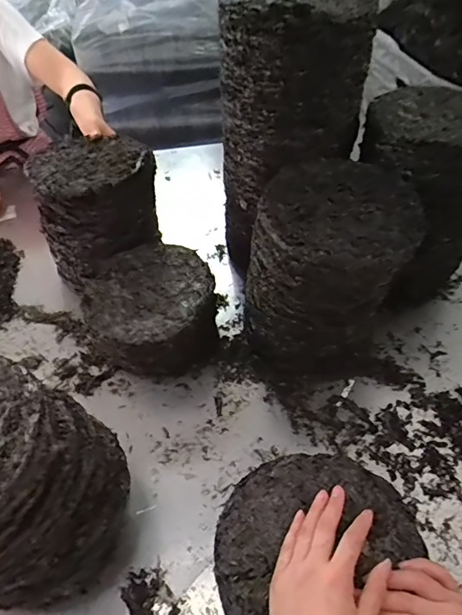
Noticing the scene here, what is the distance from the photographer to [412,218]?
554 millimetres

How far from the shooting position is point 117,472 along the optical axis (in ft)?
1.77

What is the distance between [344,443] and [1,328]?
2.039 ft

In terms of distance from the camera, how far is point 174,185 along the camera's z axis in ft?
3.54

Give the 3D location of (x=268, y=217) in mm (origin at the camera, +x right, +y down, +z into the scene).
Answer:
(46, -111, 559)

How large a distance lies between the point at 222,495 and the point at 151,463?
11.1cm

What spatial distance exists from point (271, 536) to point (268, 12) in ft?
1.80

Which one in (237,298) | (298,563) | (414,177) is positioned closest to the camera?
(298,563)

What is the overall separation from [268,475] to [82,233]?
1.564 ft

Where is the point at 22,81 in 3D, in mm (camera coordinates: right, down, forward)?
(-485, -526, 1056)

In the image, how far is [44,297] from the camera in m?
0.86

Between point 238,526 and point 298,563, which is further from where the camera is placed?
point 238,526

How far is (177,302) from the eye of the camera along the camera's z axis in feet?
2.23

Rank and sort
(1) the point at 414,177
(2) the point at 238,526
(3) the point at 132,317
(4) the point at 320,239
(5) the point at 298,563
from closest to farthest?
1. (5) the point at 298,563
2. (2) the point at 238,526
3. (4) the point at 320,239
4. (1) the point at 414,177
5. (3) the point at 132,317

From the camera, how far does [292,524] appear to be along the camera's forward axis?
17.97 inches

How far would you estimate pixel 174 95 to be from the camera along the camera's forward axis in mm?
1498

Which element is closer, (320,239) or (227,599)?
(227,599)

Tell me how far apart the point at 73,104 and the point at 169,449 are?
70.5 cm

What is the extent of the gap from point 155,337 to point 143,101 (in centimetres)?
120.1

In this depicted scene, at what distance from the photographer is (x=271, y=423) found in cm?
65.5

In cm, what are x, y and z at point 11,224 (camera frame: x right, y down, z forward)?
(-50.3, -19.2, 104.2)

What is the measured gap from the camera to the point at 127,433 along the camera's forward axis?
2.183 ft

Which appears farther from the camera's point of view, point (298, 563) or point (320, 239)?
point (320, 239)
